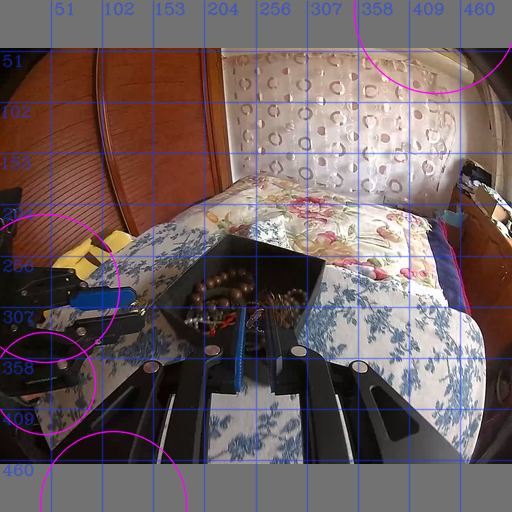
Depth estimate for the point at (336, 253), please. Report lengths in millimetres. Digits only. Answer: 720
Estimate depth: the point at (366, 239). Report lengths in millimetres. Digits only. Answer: 804
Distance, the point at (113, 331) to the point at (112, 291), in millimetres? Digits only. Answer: 39
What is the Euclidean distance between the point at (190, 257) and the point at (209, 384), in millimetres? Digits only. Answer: 270
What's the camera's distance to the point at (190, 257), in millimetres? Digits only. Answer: 314
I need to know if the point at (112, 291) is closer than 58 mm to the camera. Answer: no
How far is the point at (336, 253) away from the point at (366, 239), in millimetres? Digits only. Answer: 229
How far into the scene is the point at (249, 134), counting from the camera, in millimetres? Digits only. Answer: 1837
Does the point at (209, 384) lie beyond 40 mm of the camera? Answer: yes
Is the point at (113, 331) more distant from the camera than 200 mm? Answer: no
